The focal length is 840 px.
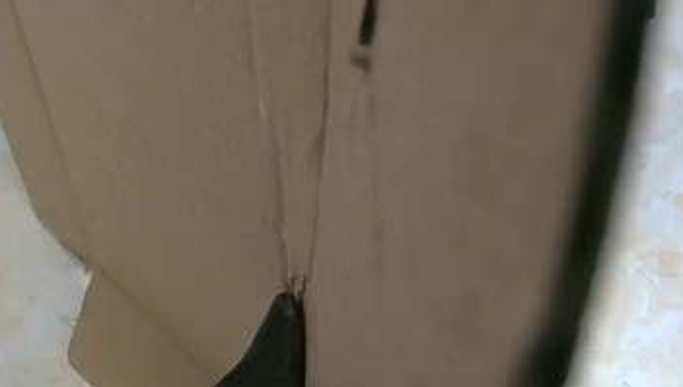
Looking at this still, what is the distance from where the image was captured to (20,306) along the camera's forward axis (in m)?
0.253

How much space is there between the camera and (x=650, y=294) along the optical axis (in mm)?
304

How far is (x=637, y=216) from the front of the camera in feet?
1.050

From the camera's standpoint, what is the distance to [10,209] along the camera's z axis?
10.55 inches

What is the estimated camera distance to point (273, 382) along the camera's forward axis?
0.330 feet

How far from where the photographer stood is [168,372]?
0.770ft

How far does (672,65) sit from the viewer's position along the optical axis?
1.193 ft
